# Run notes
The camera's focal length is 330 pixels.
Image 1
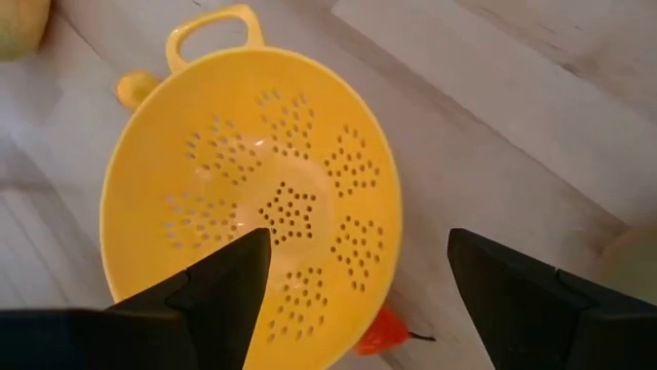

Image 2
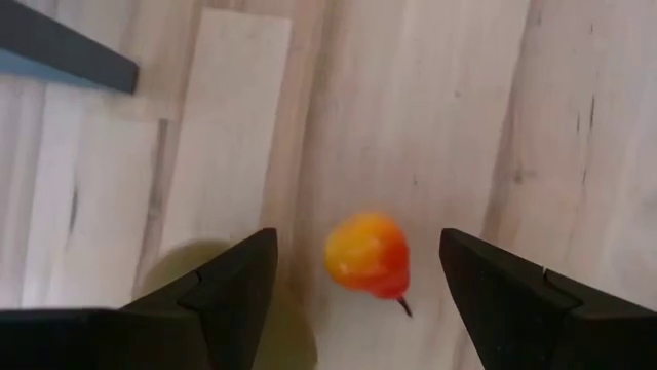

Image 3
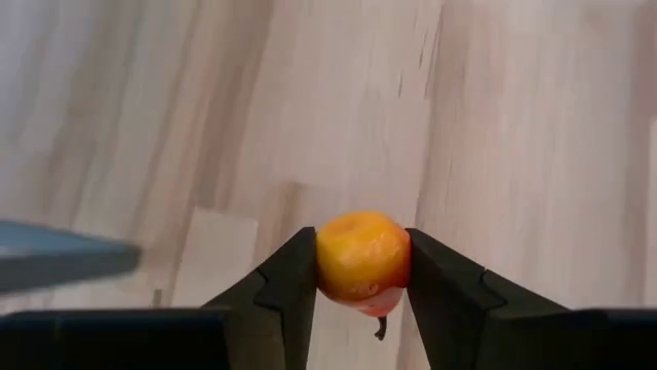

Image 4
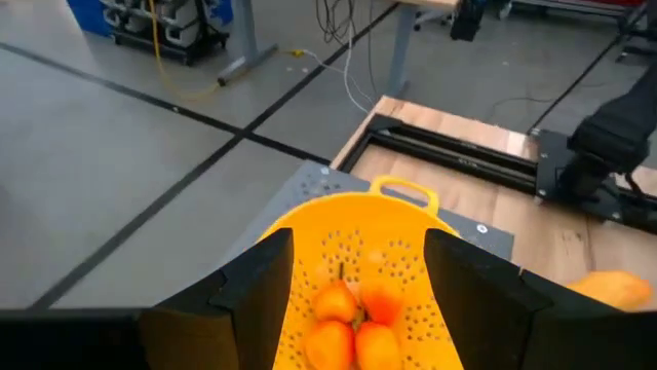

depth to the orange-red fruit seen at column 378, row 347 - 20.4 cm
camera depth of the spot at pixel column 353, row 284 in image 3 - 8.5 cm
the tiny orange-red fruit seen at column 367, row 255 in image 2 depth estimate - 11.1 cm
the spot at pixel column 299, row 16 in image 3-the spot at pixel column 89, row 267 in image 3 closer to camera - the spot at pixel column 89, row 267 in image 3
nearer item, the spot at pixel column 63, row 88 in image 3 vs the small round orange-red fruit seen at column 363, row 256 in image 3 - the small round orange-red fruit seen at column 363, row 256 in image 3
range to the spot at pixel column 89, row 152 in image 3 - 20.4 cm
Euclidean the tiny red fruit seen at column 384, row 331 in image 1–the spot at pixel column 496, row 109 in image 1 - 13.2 cm
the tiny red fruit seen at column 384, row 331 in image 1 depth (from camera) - 16.8 cm
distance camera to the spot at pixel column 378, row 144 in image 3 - 20.4 cm
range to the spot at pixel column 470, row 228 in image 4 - 31.7 cm
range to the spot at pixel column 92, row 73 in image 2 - 12.5 cm
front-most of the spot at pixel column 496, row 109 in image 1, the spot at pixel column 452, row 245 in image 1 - the spot at pixel column 452, row 245 in image 1
